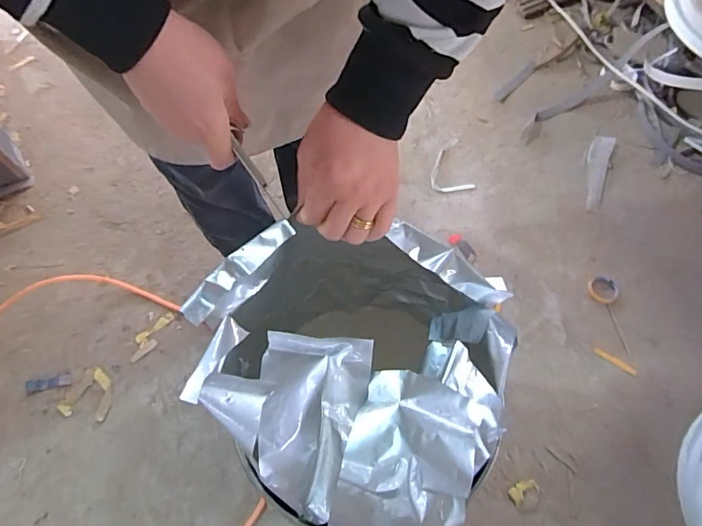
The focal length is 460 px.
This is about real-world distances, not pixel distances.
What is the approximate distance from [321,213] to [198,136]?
0.336 ft

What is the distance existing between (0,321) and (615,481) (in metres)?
1.201

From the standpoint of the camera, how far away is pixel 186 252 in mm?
974

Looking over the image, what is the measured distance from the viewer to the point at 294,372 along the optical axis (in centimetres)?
40.7

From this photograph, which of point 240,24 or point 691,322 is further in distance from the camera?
point 691,322

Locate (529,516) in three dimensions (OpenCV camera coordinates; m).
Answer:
(0.310, 0.440, 0.774)

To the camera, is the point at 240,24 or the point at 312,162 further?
the point at 240,24

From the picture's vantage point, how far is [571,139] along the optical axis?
3.537 ft

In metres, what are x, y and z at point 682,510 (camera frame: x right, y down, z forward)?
(0.580, 0.434, 0.783)

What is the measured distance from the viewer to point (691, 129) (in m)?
1.048

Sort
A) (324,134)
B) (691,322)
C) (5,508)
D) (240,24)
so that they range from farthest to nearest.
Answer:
(691,322) → (5,508) → (240,24) → (324,134)

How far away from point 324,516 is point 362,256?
260mm

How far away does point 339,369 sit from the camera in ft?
1.352

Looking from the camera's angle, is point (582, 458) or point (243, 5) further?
point (582, 458)

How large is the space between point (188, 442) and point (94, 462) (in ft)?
0.546

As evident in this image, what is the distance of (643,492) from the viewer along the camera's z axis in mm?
795

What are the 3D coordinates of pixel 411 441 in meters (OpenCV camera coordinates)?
(0.050, 0.147, 0.370)

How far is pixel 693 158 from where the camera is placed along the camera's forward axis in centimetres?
103.4

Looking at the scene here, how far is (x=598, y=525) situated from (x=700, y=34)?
0.941m

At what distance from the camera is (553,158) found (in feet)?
3.375

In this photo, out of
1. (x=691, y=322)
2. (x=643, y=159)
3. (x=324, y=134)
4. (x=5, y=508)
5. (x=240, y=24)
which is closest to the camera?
(x=324, y=134)

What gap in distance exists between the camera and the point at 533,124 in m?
1.100

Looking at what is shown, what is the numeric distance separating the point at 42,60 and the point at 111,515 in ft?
3.642
